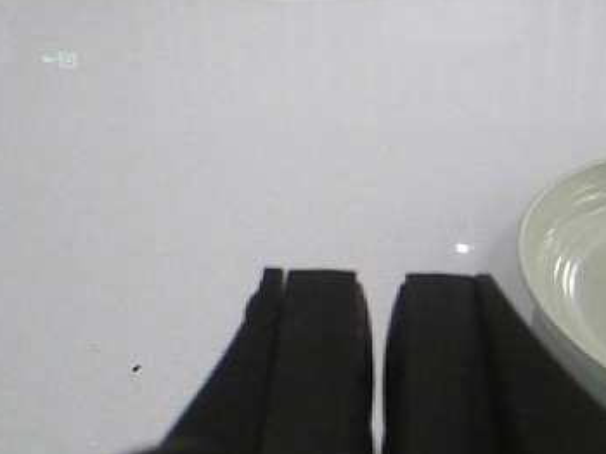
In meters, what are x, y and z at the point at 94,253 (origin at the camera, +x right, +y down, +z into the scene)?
(-0.104, 0.013, 0.444)

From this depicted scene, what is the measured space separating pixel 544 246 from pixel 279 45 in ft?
1.132

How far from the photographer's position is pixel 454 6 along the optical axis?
0.725 meters

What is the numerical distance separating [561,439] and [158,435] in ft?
0.916

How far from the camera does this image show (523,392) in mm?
84

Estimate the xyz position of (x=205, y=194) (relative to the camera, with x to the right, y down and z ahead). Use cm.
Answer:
(-5.5, -1.8, 48.5)

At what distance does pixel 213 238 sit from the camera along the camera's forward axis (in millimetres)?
448

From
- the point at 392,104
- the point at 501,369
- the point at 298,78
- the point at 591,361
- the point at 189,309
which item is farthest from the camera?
the point at 298,78

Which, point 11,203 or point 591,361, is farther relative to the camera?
point 11,203

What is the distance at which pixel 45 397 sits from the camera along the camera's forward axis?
0.362 metres

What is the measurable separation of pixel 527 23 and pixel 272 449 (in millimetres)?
655

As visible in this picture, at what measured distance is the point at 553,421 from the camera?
0.259ft

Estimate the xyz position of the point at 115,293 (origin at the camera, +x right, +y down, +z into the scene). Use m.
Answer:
(-0.087, 0.030, 0.415)

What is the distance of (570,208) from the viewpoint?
16.08 inches

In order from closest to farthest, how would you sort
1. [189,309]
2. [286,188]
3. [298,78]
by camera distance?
1. [189,309]
2. [286,188]
3. [298,78]

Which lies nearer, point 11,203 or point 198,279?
point 198,279

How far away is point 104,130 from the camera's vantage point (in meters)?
0.558

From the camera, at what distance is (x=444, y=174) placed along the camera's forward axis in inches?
19.09

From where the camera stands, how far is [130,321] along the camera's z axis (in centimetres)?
39.8

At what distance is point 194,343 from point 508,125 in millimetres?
258

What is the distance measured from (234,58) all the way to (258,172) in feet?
0.585

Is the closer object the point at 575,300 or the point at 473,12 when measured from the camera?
the point at 575,300

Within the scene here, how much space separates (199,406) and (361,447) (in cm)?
1.7
